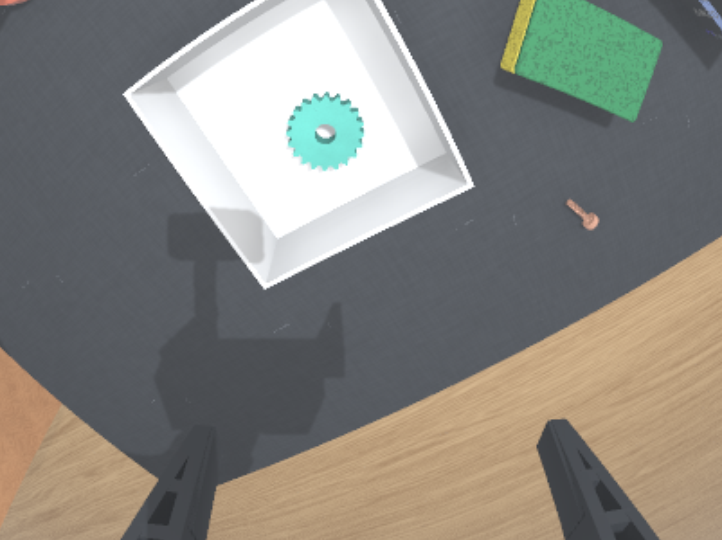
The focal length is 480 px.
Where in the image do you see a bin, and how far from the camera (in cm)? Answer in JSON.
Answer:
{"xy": [252, 107], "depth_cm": 34.2}

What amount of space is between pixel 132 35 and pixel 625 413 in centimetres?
204.3

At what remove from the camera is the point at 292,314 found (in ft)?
1.450

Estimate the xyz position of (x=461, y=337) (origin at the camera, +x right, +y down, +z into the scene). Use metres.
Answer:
(0.100, 0.066, 0.463)

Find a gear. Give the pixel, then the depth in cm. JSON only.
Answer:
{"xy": [321, 144], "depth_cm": 34.1}

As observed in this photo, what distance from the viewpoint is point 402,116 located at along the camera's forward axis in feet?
1.151

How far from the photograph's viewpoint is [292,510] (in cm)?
195.3

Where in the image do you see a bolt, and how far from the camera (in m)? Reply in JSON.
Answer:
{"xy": [584, 215], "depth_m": 0.388}

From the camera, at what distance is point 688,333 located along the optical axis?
4.983 ft

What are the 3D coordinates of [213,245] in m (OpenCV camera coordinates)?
(-0.128, -0.022, 0.403)

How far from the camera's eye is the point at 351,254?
16.26 inches

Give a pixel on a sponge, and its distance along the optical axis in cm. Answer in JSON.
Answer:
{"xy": [580, 51], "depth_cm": 29.3}

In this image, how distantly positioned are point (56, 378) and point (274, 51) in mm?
442

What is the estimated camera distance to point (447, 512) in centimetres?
200.3

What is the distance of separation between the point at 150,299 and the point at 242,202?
0.495ft

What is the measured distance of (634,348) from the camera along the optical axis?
1537mm

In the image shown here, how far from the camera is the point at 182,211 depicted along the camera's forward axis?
0.385m
